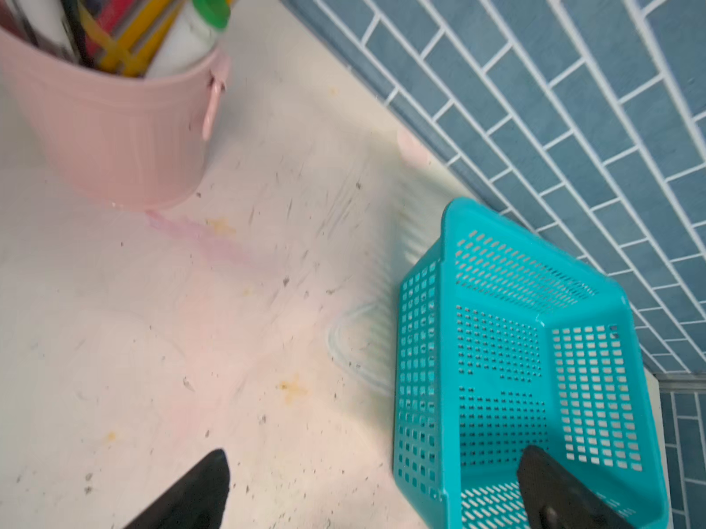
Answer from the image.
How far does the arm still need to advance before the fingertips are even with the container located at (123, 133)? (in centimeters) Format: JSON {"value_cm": 10.6}
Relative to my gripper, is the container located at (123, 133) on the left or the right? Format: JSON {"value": "left"}
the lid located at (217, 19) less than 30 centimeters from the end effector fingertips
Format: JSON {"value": true}
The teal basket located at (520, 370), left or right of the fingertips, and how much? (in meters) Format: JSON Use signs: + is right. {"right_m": 0.211}
